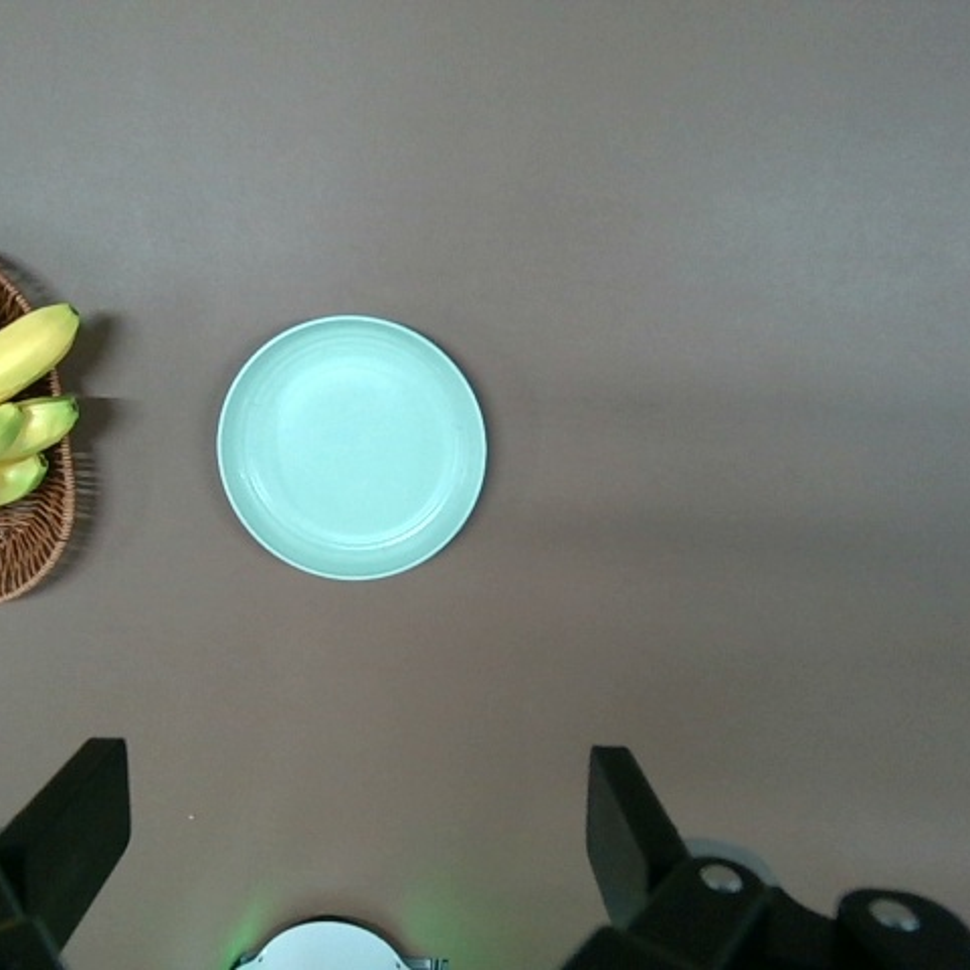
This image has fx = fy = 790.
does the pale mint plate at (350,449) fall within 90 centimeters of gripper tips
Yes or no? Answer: yes
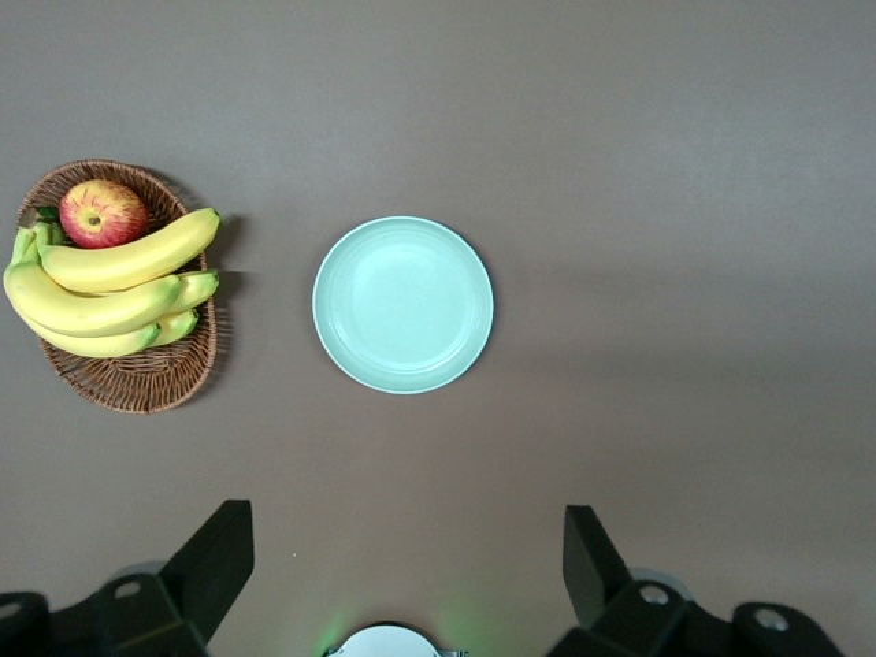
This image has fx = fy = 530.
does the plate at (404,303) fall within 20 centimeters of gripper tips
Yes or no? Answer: no
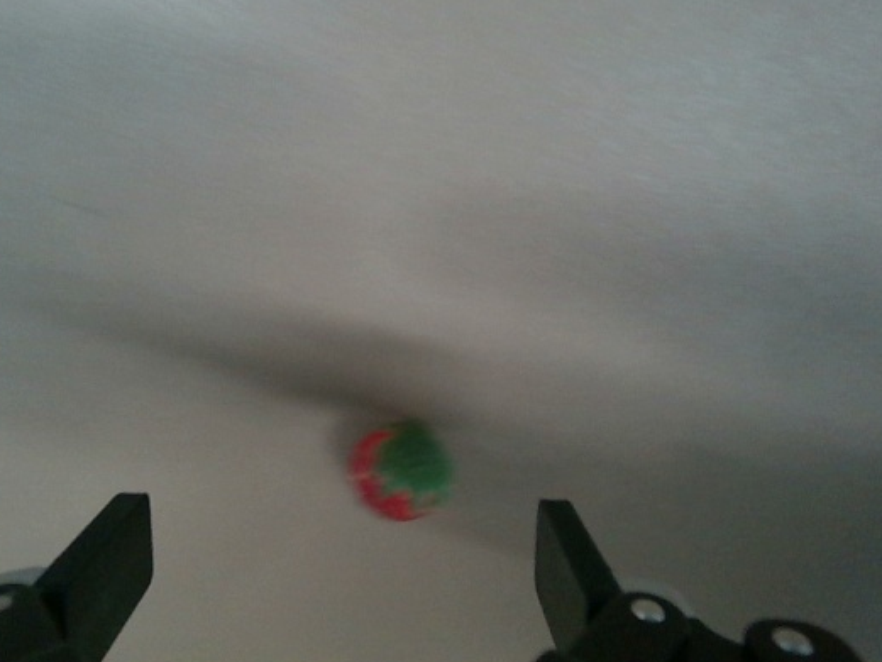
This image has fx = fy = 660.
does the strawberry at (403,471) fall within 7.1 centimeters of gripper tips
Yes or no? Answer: yes
